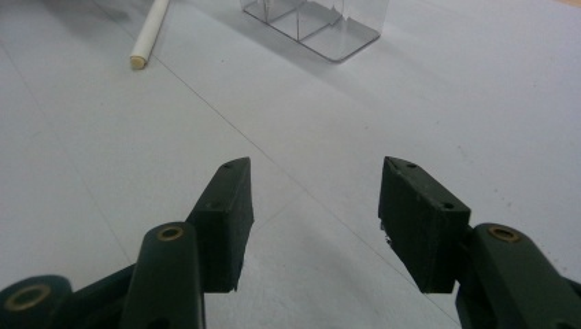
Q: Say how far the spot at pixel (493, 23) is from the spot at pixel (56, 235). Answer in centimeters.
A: approx. 35.2 cm
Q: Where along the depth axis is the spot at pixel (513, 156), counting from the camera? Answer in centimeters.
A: approx. 17.5 cm
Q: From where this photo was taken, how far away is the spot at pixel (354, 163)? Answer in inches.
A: approx. 7.0 in
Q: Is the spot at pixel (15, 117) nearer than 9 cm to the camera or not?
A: nope
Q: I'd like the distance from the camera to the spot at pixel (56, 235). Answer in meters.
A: approx. 0.160 m
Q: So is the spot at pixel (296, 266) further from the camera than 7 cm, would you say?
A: yep
